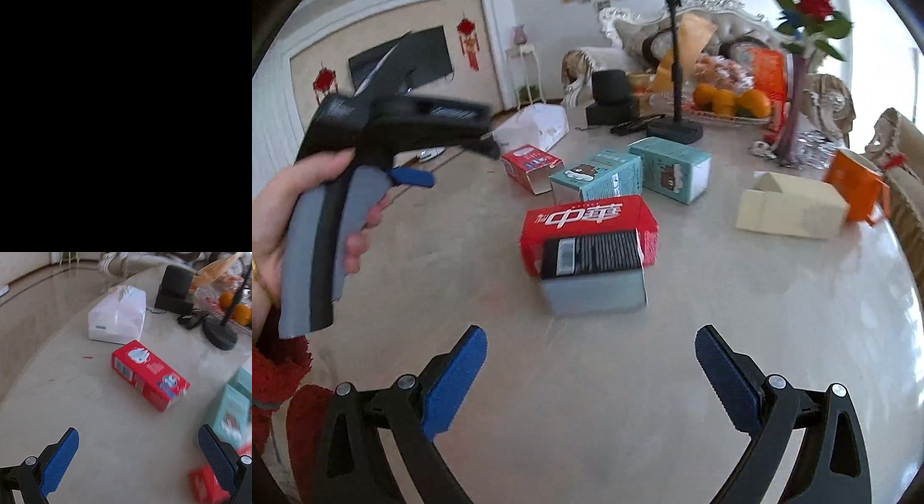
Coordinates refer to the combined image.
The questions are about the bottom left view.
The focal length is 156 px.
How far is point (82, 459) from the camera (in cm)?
15.9
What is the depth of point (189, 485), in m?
0.157
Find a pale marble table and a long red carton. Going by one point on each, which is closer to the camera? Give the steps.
Pale marble table: pixel (100, 463), depth ~ 16.0 cm
Long red carton: pixel (149, 378), depth ~ 19.4 cm
Depths: 16.0 < 19.4
Answer: pale marble table
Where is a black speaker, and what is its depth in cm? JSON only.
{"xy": [173, 290], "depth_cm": 33.6}
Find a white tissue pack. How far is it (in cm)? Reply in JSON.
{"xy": [118, 315], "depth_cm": 22.9}
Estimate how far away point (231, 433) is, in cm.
15.3
